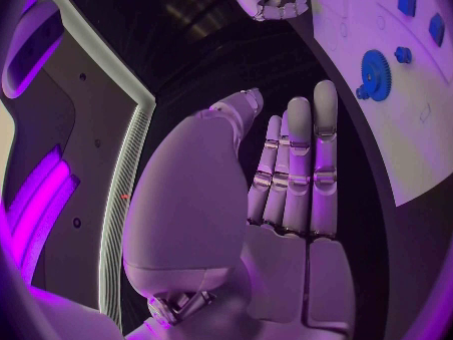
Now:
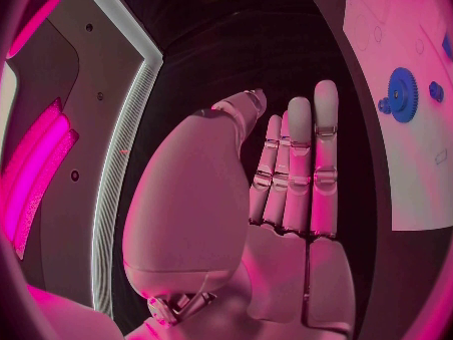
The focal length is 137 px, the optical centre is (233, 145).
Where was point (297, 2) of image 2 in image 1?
[273, 25]
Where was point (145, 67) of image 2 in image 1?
[139, 112]
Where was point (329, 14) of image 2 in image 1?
[300, 28]
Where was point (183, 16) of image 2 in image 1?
[171, 58]
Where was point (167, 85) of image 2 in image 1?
[162, 127]
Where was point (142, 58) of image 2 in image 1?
[136, 104]
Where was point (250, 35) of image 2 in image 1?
[234, 66]
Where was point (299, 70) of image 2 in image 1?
[284, 88]
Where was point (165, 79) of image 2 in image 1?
[159, 121]
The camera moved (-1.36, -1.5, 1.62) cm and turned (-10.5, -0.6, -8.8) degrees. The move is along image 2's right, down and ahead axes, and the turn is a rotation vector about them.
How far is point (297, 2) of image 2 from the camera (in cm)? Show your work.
Match in image 1: (273, 25)
Lens distortion: too large to triangulate
Estimated depth ≈ 76.1 cm
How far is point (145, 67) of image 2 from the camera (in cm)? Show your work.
Match in image 1: (139, 112)
Lens distortion: too large to triangulate
Estimated depth ≈ 145.6 cm
